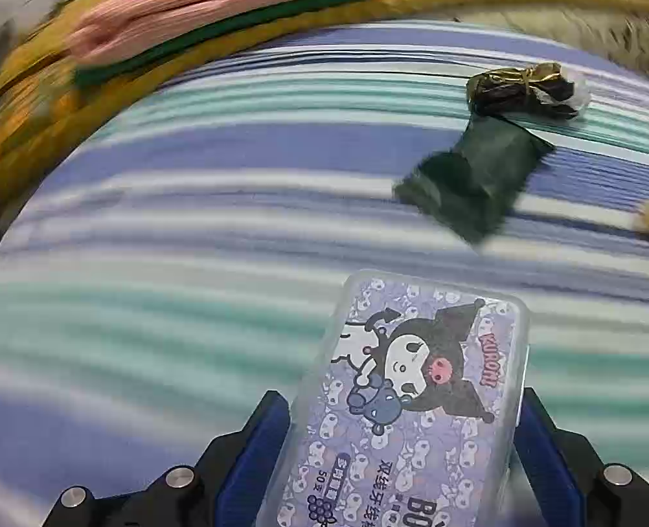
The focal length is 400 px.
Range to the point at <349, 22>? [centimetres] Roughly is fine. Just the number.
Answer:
38
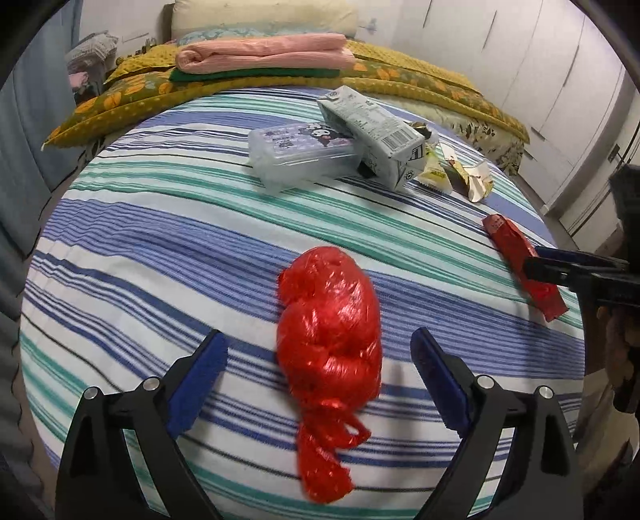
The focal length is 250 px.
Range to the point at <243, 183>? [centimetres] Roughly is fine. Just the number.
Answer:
19
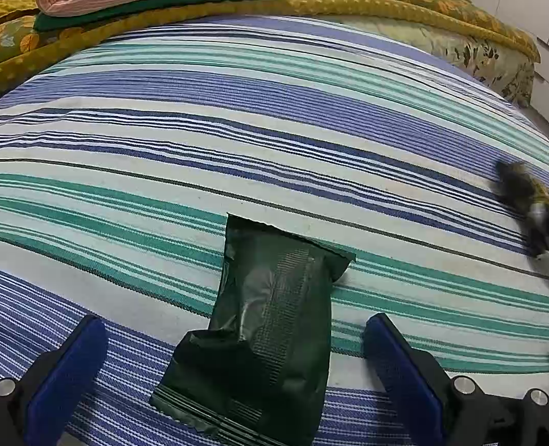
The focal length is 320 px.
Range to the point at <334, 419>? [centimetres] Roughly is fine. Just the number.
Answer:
10
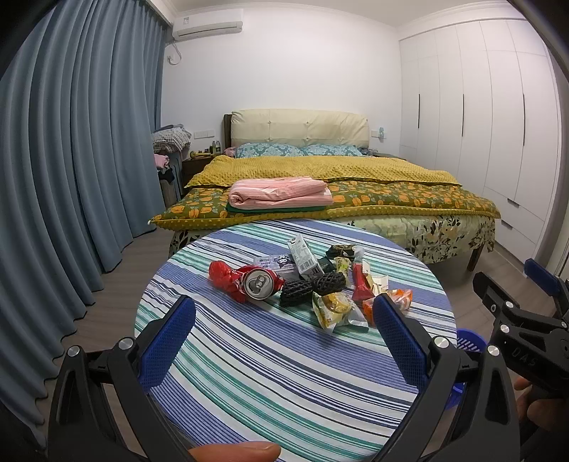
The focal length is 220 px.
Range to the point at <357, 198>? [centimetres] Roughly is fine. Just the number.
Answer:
79
